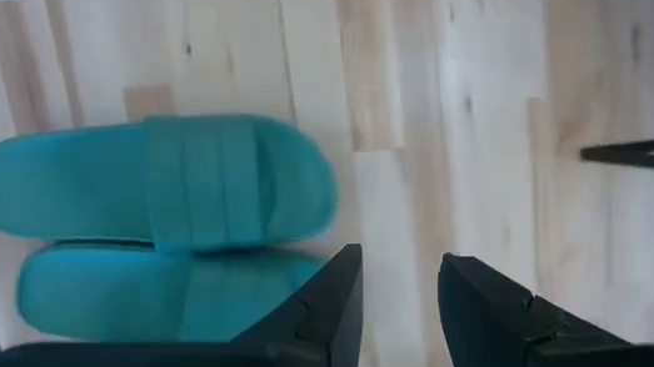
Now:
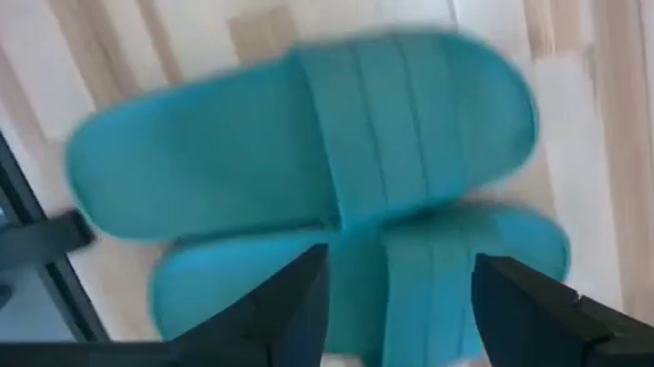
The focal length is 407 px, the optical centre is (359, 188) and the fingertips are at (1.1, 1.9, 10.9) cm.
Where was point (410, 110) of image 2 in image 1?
[219, 173]
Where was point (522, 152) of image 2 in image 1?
[319, 218]
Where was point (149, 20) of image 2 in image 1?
[67, 79]
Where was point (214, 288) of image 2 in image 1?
[68, 282]
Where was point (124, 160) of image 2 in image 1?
[20, 175]
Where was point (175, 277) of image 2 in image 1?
[40, 268]
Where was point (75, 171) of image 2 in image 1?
out of view
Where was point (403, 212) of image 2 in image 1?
[206, 247]
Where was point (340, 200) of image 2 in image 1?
[153, 229]
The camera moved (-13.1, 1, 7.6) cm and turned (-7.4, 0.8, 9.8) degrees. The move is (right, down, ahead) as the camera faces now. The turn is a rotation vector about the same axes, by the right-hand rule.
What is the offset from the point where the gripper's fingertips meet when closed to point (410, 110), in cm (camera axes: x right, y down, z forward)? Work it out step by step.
Match in image 1: (219, 173)
Lens distortion: small
With the camera's turn undone = (219, 173) rotated by (7.4, -0.8, -9.8) degrees = (206, 145)
Disparity in x = 206 - 410 = -204 px
Pixels from centre = 206 - 359 = -153 px
Depth = (focal length * move right - pixels from centre * move ahead) / disparity = (407 * (-13.1) - (-153) * 7.6) / (-204) = (-5331.7 - (-1162.8)) / (-204) = -4168.9 / (-204) = 20.4 cm
Right of the camera = (x - centre x) * depth / focal length = (410 - 359) * 20.4 / 407 = 2.6 cm
Down from the camera = (y - centre y) * depth / focal length = (110 - 188) * 20.4 / 407 = -3.9 cm
From the fingertips = (right, down, depth) - fingertips = (2.6, -3.9, 20.4) - (1.1, 1.9, 10.9) = (1.5, -5.8, 9.5) cm
Between the fingers? no
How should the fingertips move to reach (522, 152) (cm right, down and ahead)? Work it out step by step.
Match in image 1: (319, 218)
Lens distortion: small
With the camera's turn undone = (319, 218) rotated by (7.4, -0.8, -9.8) degrees = (315, 172)
Disparity in x = 315 - 522 = -207 px
Pixels from centre = 315 - 359 = -44 px
Depth = (focal length * move right - pixels from centre * move ahead) / disparity = (407 * (-13.1) - (-44) * 7.6) / (-207) = (-5331.7 - (-334.4)) / (-207) = -4997.3 / (-207) = 24.1 cm
Right of the camera = (x - centre x) * depth / focal length = (522 - 359) * 24.1 / 407 = 9.7 cm
Down from the camera = (y - centre y) * depth / focal length = (152 - 188) * 24.1 / 407 = -2.1 cm
From the fingertips = (right, down, depth) - fingertips = (9.7, -2.1, 24.1) - (1.1, 1.9, 10.9) = (8.6, -4.0, 13.2) cm
Between the fingers? no
